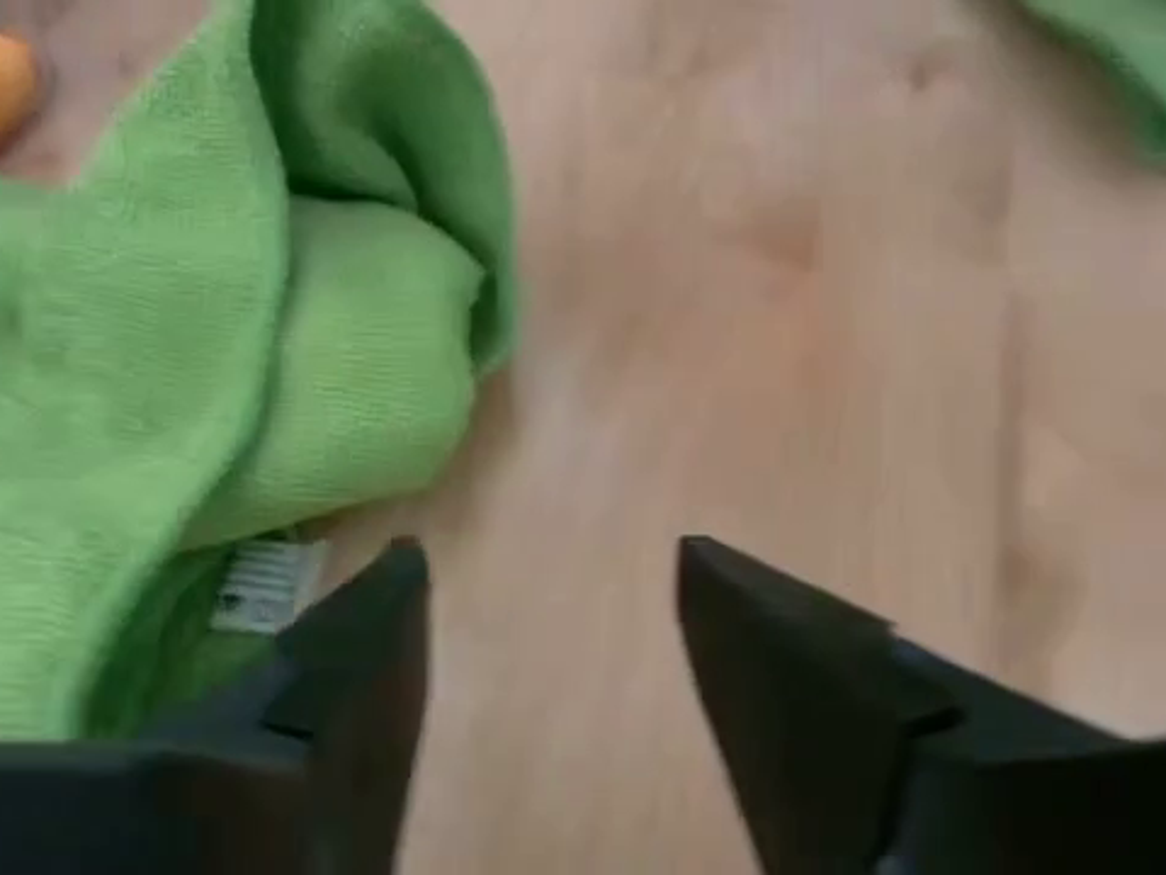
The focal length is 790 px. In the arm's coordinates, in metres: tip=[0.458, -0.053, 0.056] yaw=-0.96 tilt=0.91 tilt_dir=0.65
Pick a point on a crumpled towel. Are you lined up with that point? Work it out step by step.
Crumpled towel: pixel (132, 414)
Going straight down, the gripper lands at: (540, 693)
Offset right in the picture ≈ -0.075 m
Offset up in the picture ≈ 0.041 m
Picture right, in the arm's axes = (cos(yaw), sin(yaw)) = (cos(-0.96), sin(-0.96)) = (0.574, -0.819)
Picture up, in the arm's axes = (-sin(yaw), cos(yaw)) = (0.819, 0.574)
Move = offset right · picture right + offset up · picture up = -0.075 · (0.574, -0.819) + 0.041 · (0.819, 0.574) = (-0.009, 0.085) m
New position = tip + move = (0.458, -0.053) + (-0.009, 0.085) = (0.449, 0.032) m
Length of the move = √((-0.009)² + 0.085²) = 0.085 m
Lined up (within 0.02 m)? 0.085 ≥ 0.02, so no
